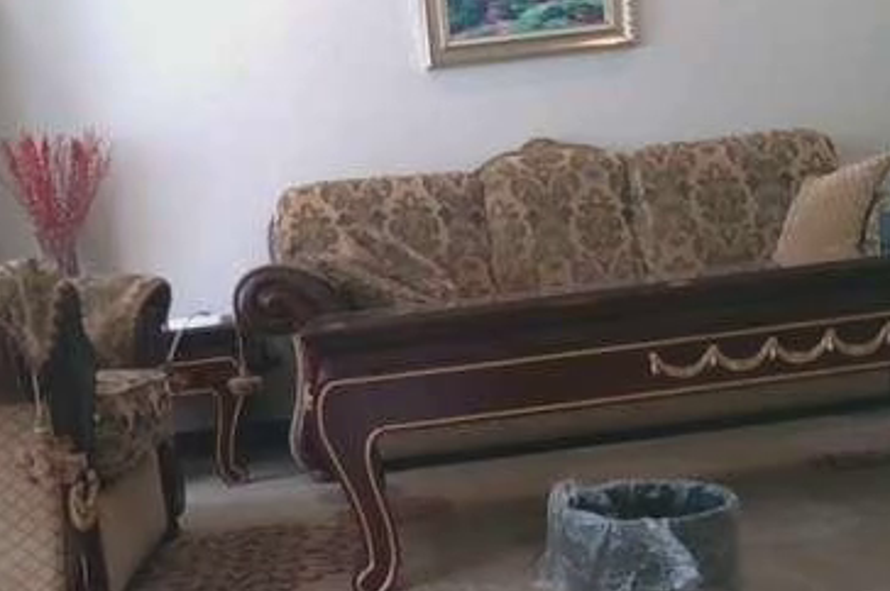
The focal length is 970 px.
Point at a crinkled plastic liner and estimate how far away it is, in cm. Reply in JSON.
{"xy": [629, 543], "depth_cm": 110.8}
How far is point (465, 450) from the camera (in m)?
2.913
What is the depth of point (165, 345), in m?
2.575
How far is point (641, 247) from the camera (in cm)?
344.7
